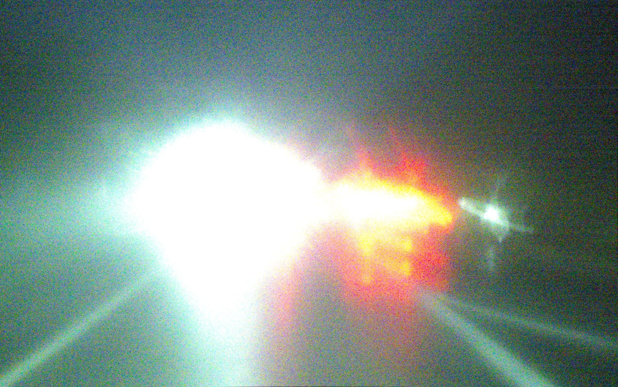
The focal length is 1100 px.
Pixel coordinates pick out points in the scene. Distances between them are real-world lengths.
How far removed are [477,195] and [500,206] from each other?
0.74m

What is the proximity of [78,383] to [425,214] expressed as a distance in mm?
27841

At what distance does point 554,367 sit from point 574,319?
11.0 ft

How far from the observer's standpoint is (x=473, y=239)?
32.8m

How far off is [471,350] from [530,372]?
4.23 feet

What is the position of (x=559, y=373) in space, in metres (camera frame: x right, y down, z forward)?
(1.82, 1.31, 7.93)

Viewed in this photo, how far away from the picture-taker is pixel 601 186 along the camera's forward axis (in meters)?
37.4

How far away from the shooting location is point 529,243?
32.5 meters

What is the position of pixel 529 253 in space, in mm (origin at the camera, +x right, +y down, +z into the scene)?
(6579, 1884, 32675)

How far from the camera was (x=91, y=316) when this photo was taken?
11.4 metres

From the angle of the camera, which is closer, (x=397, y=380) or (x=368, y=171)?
(x=397, y=380)

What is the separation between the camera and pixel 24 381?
7.67m

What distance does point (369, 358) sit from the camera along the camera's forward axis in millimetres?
8542

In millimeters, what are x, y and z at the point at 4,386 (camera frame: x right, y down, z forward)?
(-2053, 1329, 7492)

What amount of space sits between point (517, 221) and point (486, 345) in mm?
23296

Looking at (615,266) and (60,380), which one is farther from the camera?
(615,266)

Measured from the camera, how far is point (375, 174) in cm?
3495

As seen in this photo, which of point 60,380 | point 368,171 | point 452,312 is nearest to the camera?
point 60,380

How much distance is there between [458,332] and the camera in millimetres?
10687

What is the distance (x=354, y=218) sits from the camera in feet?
115

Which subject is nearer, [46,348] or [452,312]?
[46,348]

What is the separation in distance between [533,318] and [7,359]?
19.1 feet

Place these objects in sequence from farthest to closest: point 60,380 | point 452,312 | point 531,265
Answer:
point 531,265, point 452,312, point 60,380
